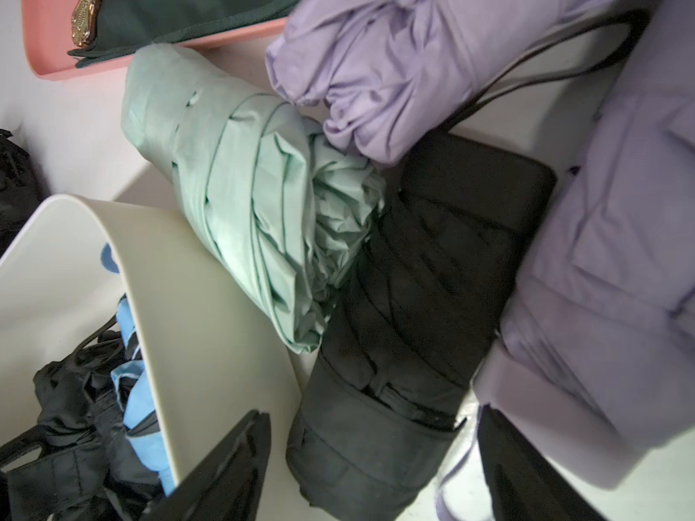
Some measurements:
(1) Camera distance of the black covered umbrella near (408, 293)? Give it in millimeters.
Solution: Approximately 105 millimeters
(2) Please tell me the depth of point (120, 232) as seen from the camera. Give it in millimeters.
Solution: Approximately 122 millimeters
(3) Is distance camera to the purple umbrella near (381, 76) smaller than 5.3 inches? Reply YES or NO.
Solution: YES
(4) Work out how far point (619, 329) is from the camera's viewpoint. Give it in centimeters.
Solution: Approximately 7.5 centimeters
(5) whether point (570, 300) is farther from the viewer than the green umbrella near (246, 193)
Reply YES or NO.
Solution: NO
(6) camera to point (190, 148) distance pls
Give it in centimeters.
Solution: Approximately 12.4 centimeters
